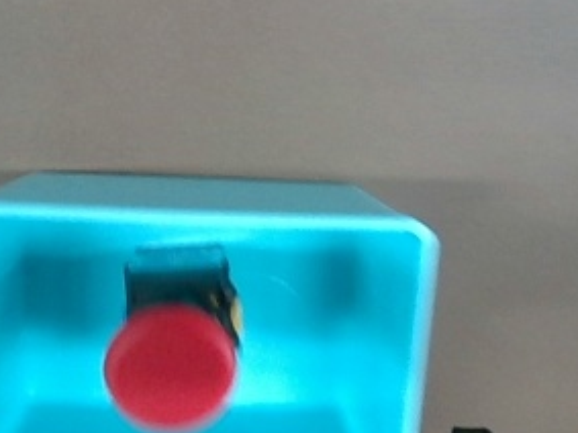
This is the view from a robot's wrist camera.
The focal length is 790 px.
Q: Looking at this photo, what's the depth of the red button at pixel (172, 358)? Report lengths in centimetres. Digits only.
A: 23.1
Q: Give me the width of the red button at pixel (172, 358), please. Report lengths in centimetres. Digits only.
A: 3.7
